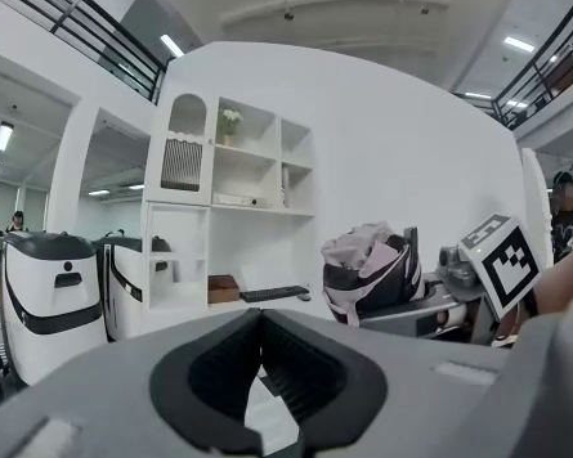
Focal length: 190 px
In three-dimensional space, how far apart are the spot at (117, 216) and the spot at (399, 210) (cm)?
664.8 centimeters
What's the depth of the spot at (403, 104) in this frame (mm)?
1331 millimeters
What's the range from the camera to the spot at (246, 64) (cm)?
160.9 centimeters
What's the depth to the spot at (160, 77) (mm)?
1968 millimeters
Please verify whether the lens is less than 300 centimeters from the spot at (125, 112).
yes
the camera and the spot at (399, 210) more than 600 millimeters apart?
yes
